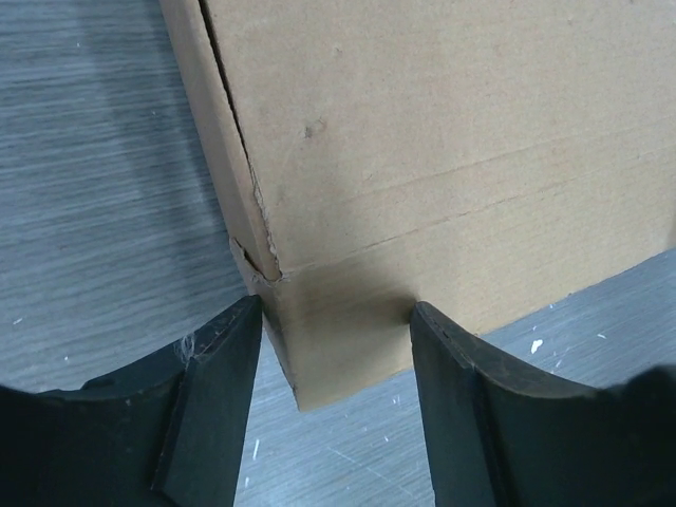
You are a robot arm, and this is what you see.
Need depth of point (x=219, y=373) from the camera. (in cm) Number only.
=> 9.8
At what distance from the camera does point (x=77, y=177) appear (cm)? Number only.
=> 15.4
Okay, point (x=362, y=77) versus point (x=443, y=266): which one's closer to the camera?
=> point (x=362, y=77)
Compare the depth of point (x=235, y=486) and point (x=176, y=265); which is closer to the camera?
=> point (x=235, y=486)
